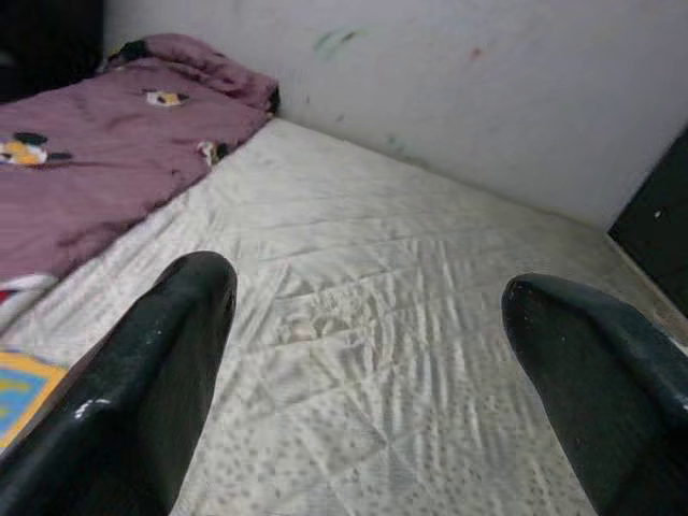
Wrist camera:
Looking at pixel (192, 409) and pixel (132, 249), the camera sits closer to pixel (192, 409).
In this image, the depth of pixel (242, 390) is roughly 0.525m.
Pixel (458, 284) sits 0.900m from the camera.
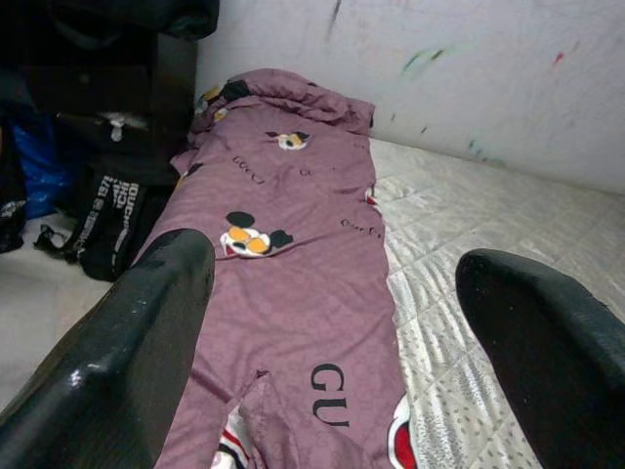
Looking at pixel (399, 82) and pixel (53, 281), the camera sits closer to pixel (53, 281).
In this image, the depth of pixel (257, 336) is roughly 0.524m.
Pixel (343, 356) sits 0.524m from the camera.
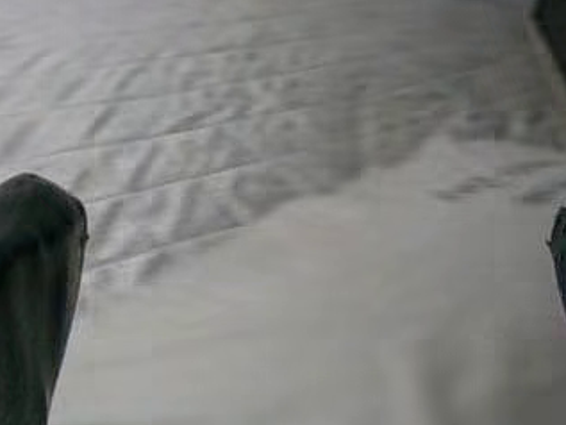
Looking at pixel (288, 52) and pixel (188, 413), the camera sits closer to pixel (188, 413).
In this image, the depth of pixel (243, 70) is roughly 1.051m.
Pixel (525, 93) sits 1.123m from the camera.
